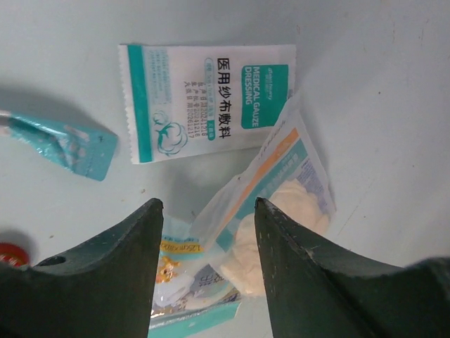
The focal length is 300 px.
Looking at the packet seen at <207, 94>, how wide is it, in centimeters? roughly 5.8 cm
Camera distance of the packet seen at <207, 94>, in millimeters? Estimated at 167 mm.
